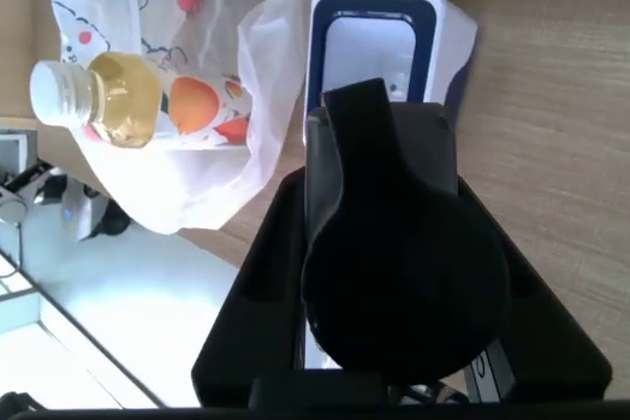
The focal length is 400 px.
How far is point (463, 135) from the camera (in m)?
0.272
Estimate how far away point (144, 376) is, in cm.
194.8
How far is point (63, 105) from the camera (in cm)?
23.0
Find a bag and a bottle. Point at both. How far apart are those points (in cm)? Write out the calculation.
Bag: at (209, 29), depth ≈ 39.1 cm
Bottle: at (126, 101), depth ≈ 25.2 cm
Offset in the image plane ≈ 10.7 cm
Depth offset = 39.1 - 25.2 = 13.9 cm
Straight-line distance = √(offset in the image plane² + depth offset²) = √(10.7² + 13.9²) = 17.5 cm
